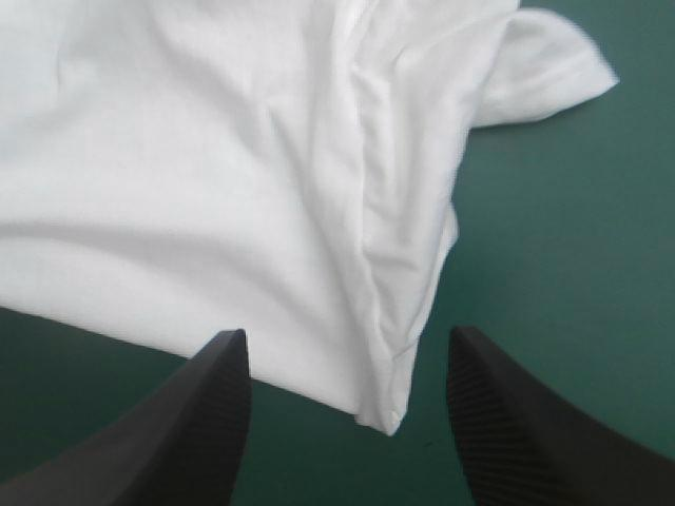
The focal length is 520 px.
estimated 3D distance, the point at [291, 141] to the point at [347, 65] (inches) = 2
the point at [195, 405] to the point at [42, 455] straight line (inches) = 11
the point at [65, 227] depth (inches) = 11
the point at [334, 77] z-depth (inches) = 9
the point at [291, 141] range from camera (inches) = 10
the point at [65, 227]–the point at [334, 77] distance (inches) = 6
